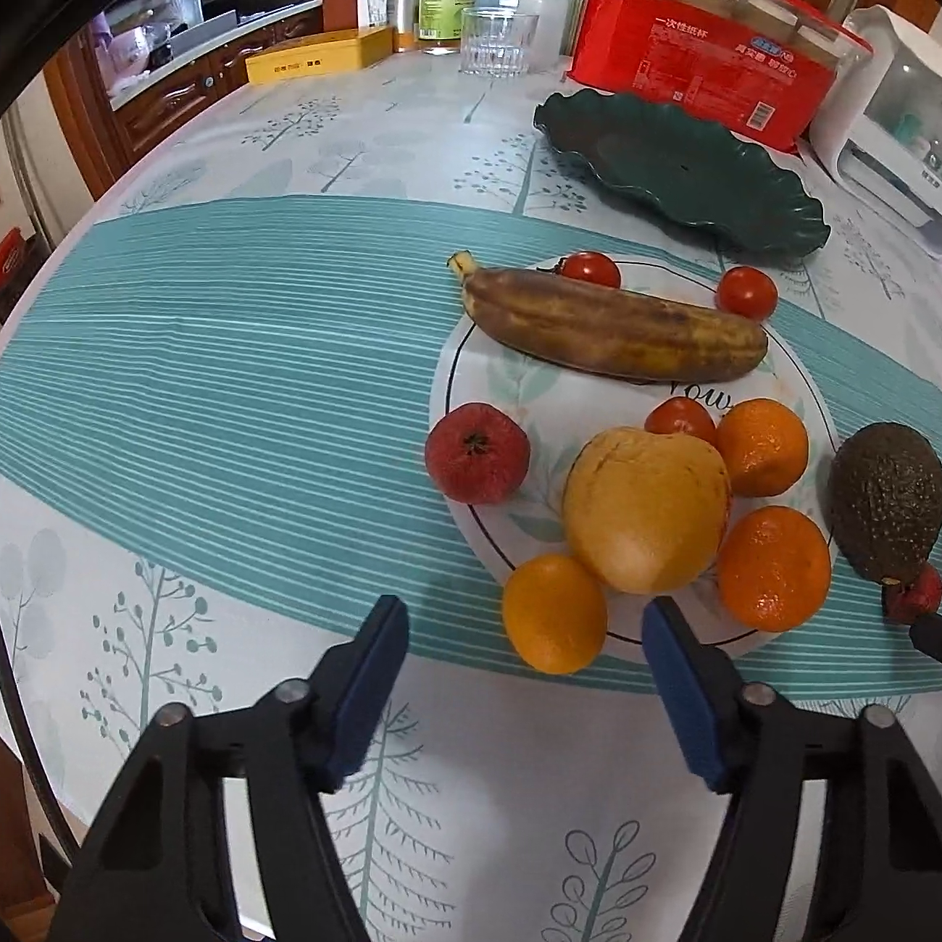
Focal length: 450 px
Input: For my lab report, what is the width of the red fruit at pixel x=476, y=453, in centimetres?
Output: 3.3
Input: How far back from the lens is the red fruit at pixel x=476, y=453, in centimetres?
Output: 13.7
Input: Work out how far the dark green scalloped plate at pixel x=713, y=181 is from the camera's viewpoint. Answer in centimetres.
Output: 26.3
